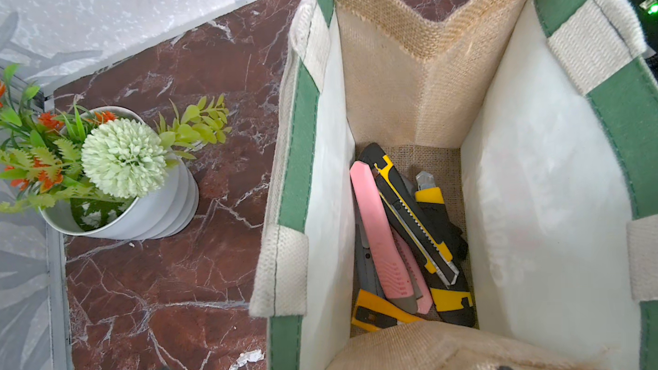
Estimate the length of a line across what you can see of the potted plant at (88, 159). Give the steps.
Real span ≈ 12.3 cm
Endpoints: (77, 235), (96, 108)
Apparent span = √((96 - 77)² + (235 - 108)²) = 128 px
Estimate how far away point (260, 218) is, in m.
0.398
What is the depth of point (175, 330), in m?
0.377
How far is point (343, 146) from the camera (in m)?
0.249
